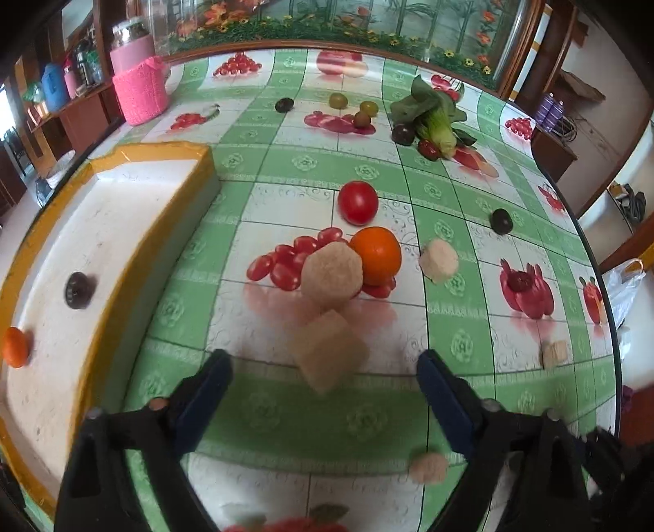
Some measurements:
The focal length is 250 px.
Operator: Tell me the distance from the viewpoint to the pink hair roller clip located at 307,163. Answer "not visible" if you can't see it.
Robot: not visible
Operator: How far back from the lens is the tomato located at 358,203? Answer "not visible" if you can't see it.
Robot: Around 164mm.
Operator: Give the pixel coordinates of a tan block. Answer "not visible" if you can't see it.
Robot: 329,354
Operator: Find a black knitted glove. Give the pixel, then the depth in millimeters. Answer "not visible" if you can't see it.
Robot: not visible
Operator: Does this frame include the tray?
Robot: Yes.
